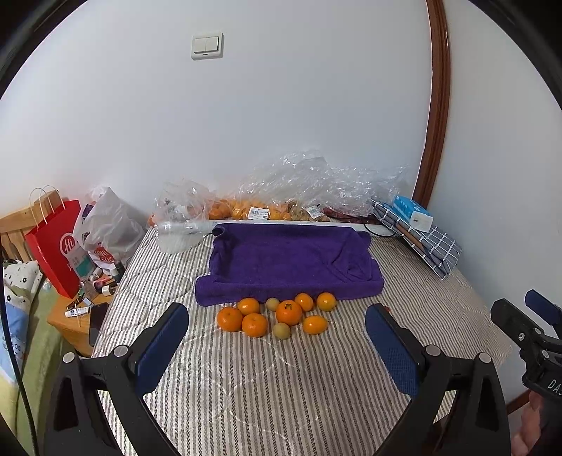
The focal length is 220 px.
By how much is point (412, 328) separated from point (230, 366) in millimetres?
331

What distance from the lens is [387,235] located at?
560 mm

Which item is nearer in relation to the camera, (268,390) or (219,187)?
(268,390)

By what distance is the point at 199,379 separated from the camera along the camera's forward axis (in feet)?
0.81

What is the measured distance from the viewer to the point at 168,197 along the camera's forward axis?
0.49 m

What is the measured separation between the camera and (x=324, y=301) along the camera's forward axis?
36.1cm

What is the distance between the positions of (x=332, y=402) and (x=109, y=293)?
68.6 cm

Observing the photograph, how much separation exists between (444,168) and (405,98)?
0.29 meters

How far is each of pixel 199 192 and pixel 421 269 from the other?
1.925 ft

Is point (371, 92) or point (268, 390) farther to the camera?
point (371, 92)

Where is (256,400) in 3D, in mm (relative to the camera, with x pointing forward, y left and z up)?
(233, 28, -210)

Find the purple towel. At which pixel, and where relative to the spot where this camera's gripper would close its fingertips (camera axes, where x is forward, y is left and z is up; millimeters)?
[288,259], offset (345, -23, -1)

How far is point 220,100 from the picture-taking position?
49.6cm

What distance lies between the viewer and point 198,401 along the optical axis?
0.719 ft

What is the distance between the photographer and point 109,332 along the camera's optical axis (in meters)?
0.27

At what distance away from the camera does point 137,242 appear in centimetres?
59.2

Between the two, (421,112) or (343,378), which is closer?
(343,378)

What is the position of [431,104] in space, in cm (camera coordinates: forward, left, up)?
(52.5, -57.5, 52.1)

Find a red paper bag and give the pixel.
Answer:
(56,241)

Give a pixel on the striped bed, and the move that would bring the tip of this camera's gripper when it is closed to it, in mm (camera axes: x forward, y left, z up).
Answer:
(281,379), offset (132, -5, -157)
